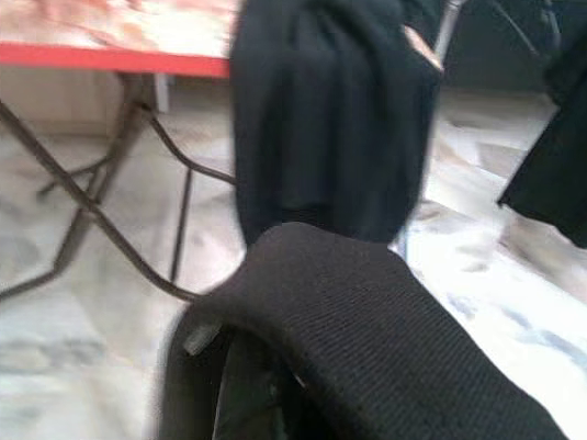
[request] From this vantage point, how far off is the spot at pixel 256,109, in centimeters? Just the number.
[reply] 36.4
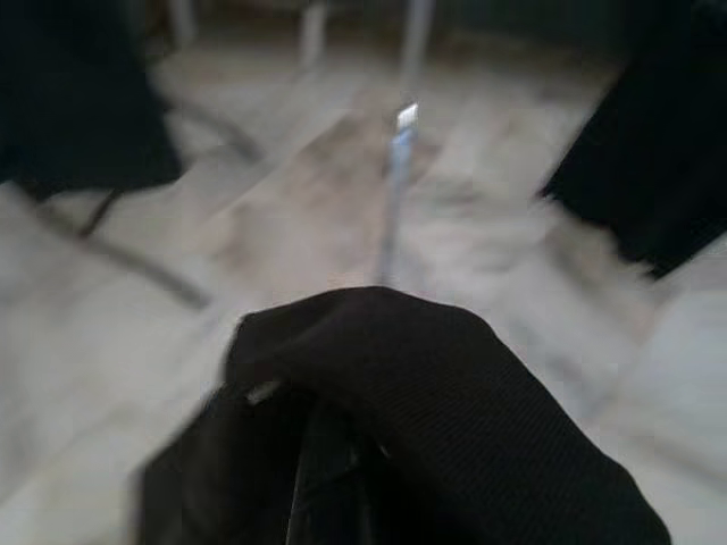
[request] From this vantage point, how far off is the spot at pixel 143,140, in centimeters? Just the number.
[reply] 33.3
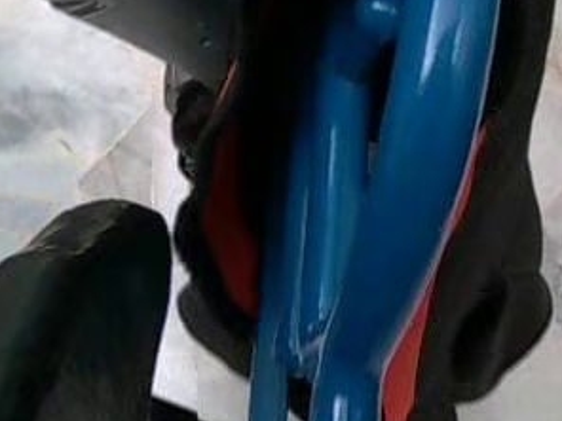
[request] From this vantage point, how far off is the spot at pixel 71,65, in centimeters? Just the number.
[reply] 105.1
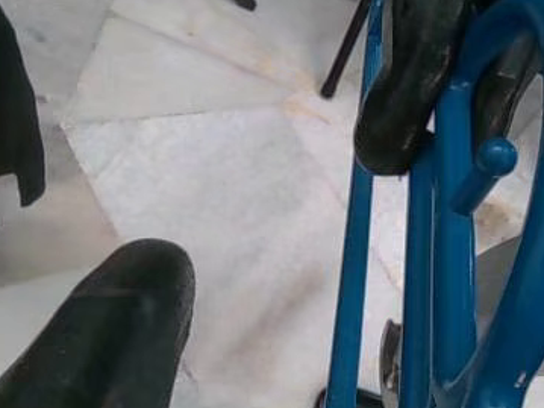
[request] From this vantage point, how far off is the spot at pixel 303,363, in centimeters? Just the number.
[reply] 83.0
